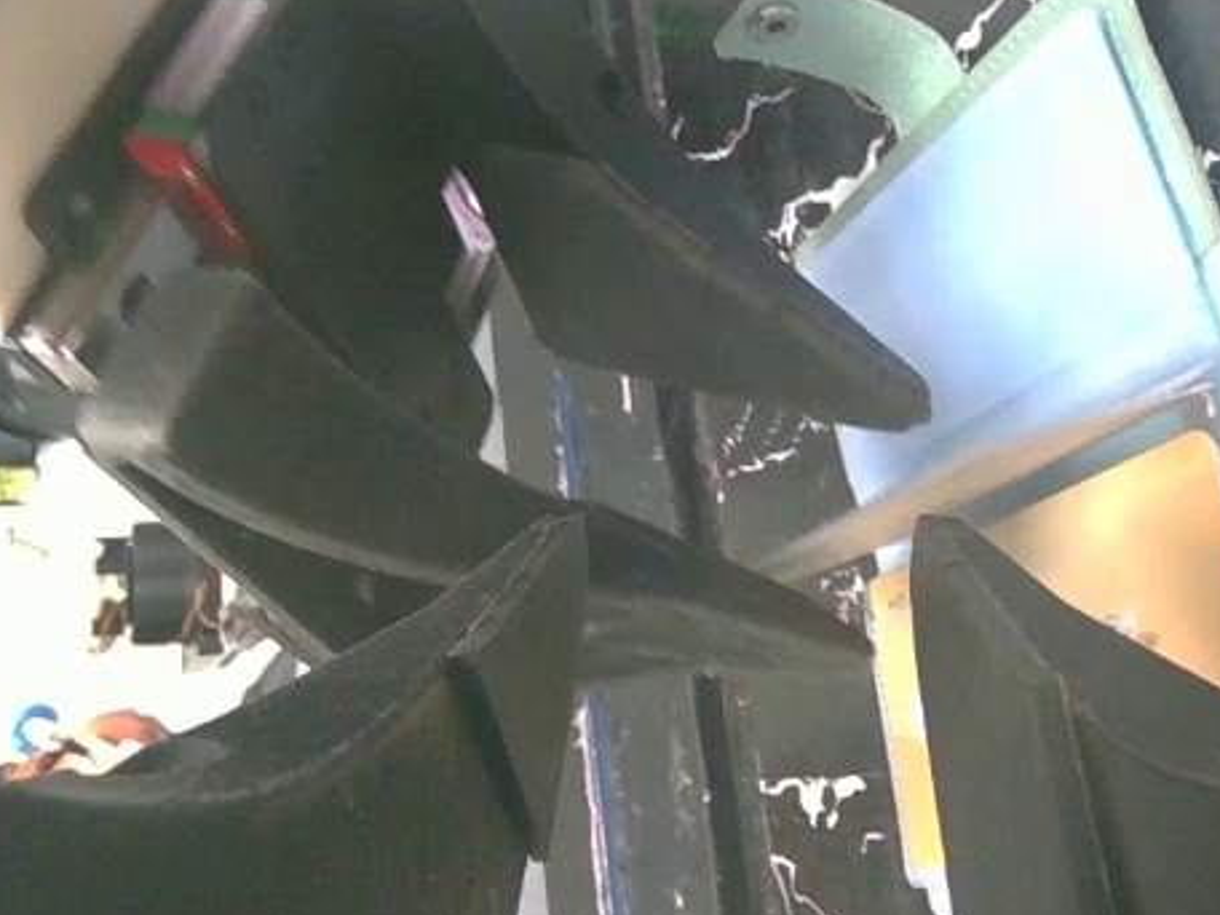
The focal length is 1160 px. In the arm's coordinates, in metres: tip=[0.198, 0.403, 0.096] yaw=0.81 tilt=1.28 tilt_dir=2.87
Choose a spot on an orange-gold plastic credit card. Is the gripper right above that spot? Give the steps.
Orange-gold plastic credit card: at (1125, 563)
Spot straight below the gripper: (700, 523)
Error right in the picture ~ 0.012 m
Error up in the picture ~ -0.007 m
Picture right, in the arm's axes = (cos(yaw), sin(yaw)) = (cos(0.81), sin(0.81)) = (0.689, 0.724)
Picture up, in the arm's axes = (-sin(yaw), cos(yaw)) = (-0.724, 0.689)
Move = error right * picture right + error up * picture up = 0.012 * (0.689, 0.724) + (-0.007) * (-0.724, 0.689) = (0.013, 0.004) m
Target = tip + move = (0.198, 0.403) + (0.013, 0.004) = (0.211, 0.407) m
Length of the move = sqrt(0.013**2 + 0.004**2) = 0.014 m
Lined up (within 0.02 m)? 0.014 < 0.02, so yes
